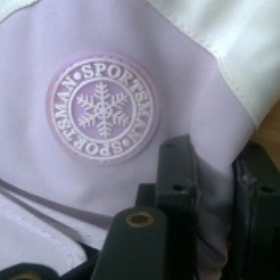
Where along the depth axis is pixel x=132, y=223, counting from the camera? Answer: 7.0 cm.
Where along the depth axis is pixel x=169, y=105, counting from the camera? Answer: 9.3 cm.
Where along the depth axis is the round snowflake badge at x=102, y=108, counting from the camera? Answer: 9.1 cm.
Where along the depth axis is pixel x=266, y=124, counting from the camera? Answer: 15.2 cm.
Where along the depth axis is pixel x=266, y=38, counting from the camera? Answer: 8.4 cm.
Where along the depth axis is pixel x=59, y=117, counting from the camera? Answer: 9.3 cm.
